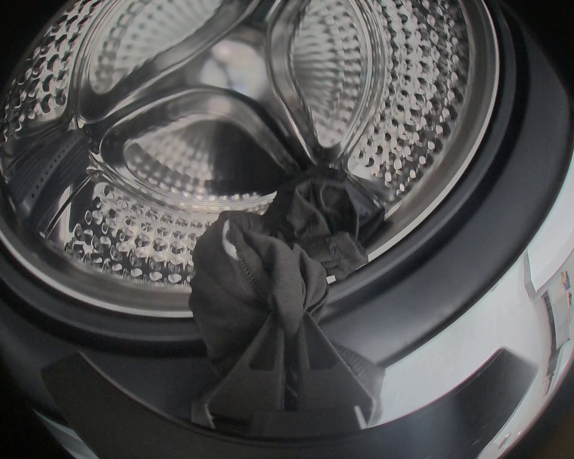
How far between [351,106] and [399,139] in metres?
0.112

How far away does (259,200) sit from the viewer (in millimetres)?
318

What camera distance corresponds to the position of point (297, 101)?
7.34 inches

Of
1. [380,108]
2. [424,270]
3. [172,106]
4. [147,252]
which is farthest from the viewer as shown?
[380,108]

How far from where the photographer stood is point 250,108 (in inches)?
6.94

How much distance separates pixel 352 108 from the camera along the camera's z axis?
0.772 feet

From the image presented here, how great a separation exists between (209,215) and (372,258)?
0.947 ft

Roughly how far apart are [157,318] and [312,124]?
1.007ft

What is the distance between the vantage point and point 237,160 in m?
0.245

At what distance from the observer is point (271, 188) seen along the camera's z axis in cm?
31.4

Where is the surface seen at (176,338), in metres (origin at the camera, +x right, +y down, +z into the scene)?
(-0.065, 0.064, 0.067)

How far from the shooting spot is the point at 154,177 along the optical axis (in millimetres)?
203

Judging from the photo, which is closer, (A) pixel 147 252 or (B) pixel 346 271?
(B) pixel 346 271

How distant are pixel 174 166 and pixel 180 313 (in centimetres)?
23.6

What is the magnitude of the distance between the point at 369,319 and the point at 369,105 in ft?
1.113

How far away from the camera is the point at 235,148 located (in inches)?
8.81

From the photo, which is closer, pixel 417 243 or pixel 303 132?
pixel 417 243

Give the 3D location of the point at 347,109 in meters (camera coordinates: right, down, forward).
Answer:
(0.116, -0.230, 0.237)

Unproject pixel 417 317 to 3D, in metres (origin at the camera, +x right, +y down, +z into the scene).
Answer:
(0.090, 0.061, 0.078)

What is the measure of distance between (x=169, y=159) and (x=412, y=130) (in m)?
0.384

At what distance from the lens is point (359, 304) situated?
0.100 m

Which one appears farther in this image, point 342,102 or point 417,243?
point 342,102

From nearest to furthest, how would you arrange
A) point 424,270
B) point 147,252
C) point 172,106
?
point 424,270, point 172,106, point 147,252
